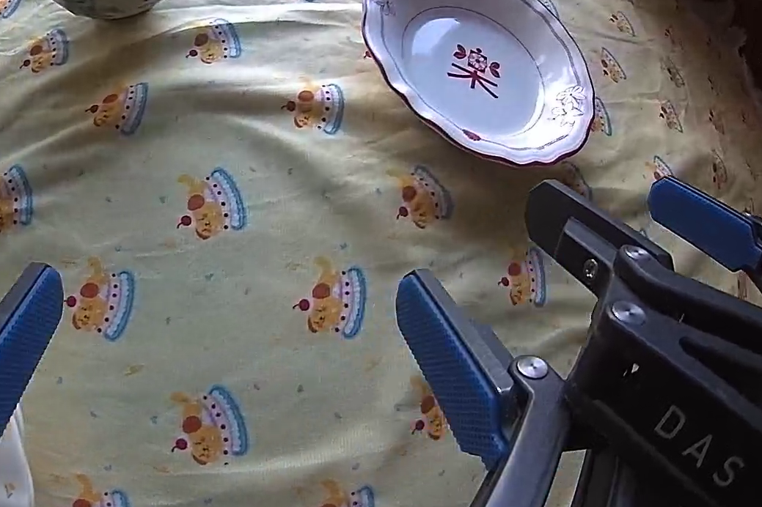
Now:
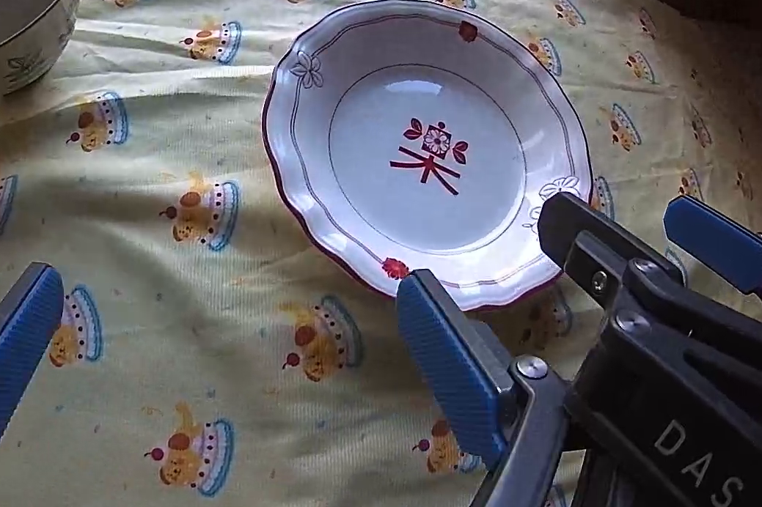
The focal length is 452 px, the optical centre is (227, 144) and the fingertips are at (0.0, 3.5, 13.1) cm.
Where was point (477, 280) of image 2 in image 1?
[525, 147]
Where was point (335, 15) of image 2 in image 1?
out of view
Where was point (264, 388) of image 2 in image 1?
[385, 234]
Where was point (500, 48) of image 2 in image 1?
out of view
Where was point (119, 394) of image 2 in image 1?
[264, 256]
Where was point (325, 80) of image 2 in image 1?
[396, 11]
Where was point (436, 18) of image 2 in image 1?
out of view
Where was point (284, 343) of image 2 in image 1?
[395, 199]
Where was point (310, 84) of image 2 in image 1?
[388, 12]
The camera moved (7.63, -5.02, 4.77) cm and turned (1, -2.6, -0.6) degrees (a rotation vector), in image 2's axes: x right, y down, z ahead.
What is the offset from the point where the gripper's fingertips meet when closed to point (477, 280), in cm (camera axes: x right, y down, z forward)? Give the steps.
Match in image 1: (525, 147)
Lens distortion: too large to triangulate
Estimated depth ≈ 16.5 cm
Right of the camera ≈ 10.6 cm
Down from the camera ≈ 5.8 cm
From the fingertips = (right, down, depth) − fingertips = (10.6, 5.8, 16.5) − (0.0, 3.5, 13.1) = (10.6, 2.3, 3.4) cm
If I closed now, would that point be between the fingertips? no
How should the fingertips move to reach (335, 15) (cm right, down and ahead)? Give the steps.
Match in image 1: out of view, so can't triangulate
Estimated depth ≈ 23.5 cm
Right of the camera ≈ 5.9 cm
Down from the camera ≈ -7.1 cm
From the fingertips = (right, down, depth) − fingertips = (5.9, -7.1, 23.5) − (0.0, 3.5, 13.1) = (5.9, -10.6, 10.4) cm
If I closed now, would that point be between the fingertips? no
